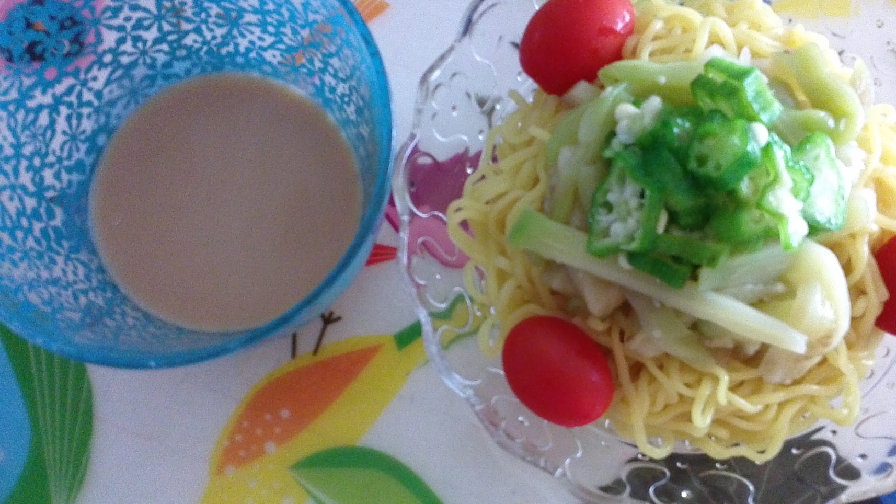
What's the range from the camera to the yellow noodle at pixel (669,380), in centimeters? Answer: About 26.0 cm
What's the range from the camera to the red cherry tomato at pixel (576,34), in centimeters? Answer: About 26.7 cm
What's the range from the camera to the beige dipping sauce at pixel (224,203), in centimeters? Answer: About 31.4 cm
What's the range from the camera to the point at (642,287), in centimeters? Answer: About 24.8 cm
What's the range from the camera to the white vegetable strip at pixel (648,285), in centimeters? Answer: About 24.8 cm
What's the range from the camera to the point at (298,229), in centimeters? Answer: About 30.7 cm
